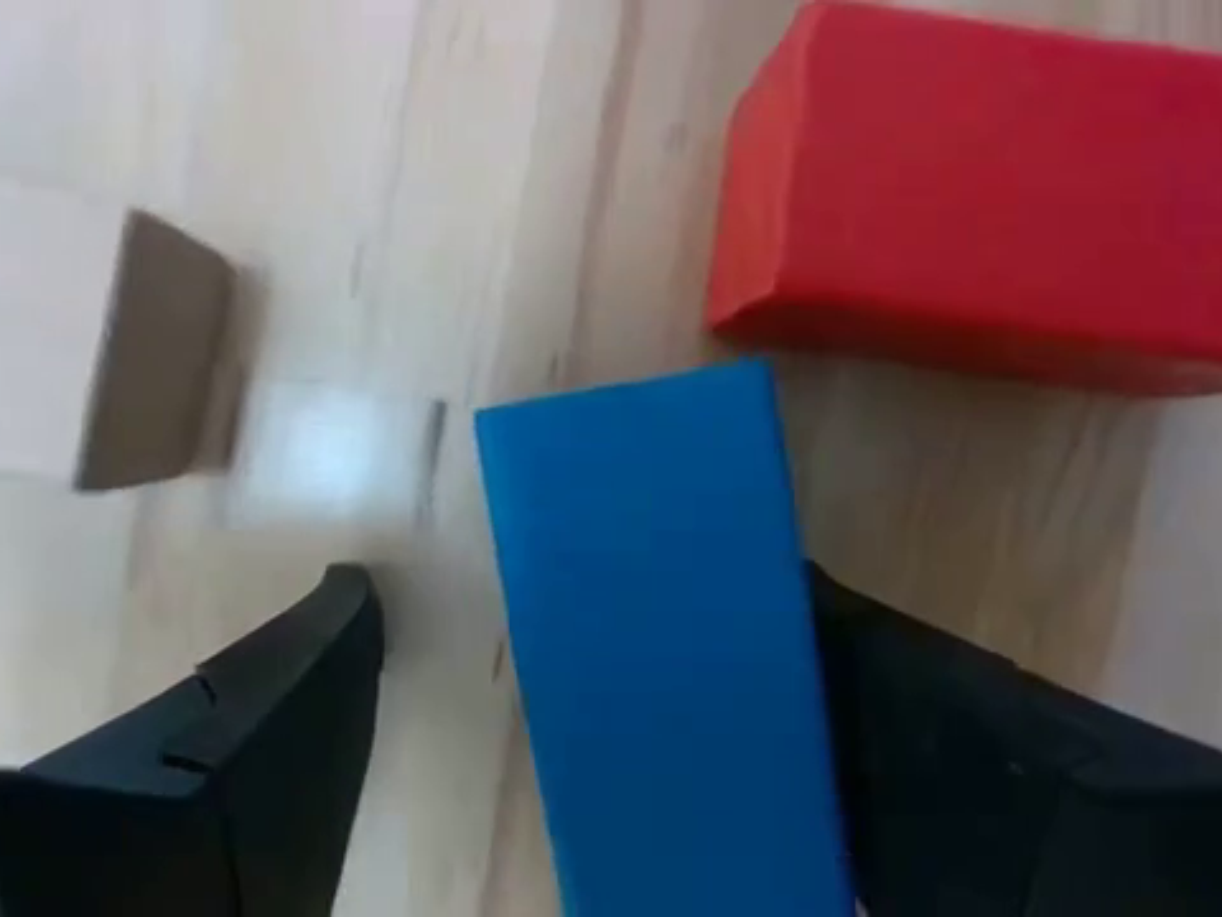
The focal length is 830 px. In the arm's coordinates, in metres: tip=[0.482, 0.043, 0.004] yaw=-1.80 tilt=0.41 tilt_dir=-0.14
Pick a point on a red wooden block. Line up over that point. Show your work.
Red wooden block: pixel (1011, 192)
Spot straight below the gripper: (572, 610)
Error right in the picture ≈ 0.035 m
Error up in the picture ≈ 0.039 m
Picture right, in the arm's axes = (cos(yaw), sin(yaw)) = (cos(-1.80), sin(-1.80)) = (-0.227, -0.974)
Picture up, in the arm's axes = (-sin(yaw), cos(yaw)) = (0.974, -0.227)
Move = error right * picture right + error up * picture up = 0.035 * (-0.227, -0.974) + 0.039 * (0.974, -0.227) = (0.030, -0.043) m
New position = tip + move = (0.482, 0.043) + (0.030, -0.043) = (0.512, 0.000) m
Length of the move = sqrt(0.030^2 + (-0.043)^2) = 0.052 m
Lined up before the move (within 0.02 m)? 0.052 >= 0.02, so no
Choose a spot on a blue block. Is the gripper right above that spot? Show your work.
Blue block: pixel (632, 469)
Spot straight below the gripper: (572, 610)
Error right in the picture ≈ 0.004 m
Error up in the picture ≈ 0.016 m
Picture right, in the arm's axes = (cos(yaw), sin(yaw)) = (cos(-1.80), sin(-1.80)) = (-0.227, -0.974)
Picture up, in the arm's axes = (-sin(yaw), cos(yaw)) = (0.974, -0.227)
Move = error right * picture right + error up * picture up = 0.004 * (-0.227, -0.974) + 0.016 * (0.974, -0.227) = (0.015, -0.008) m
New position = tip + move = (0.482, 0.043) + (0.015, -0.008) = (0.497, 0.035) m
Length of the move = sqrt(0.015^2 + (-0.008)^2) = 0.017 m
Lined up (within 0.02 m)? 0.017 < 0.02, so yes
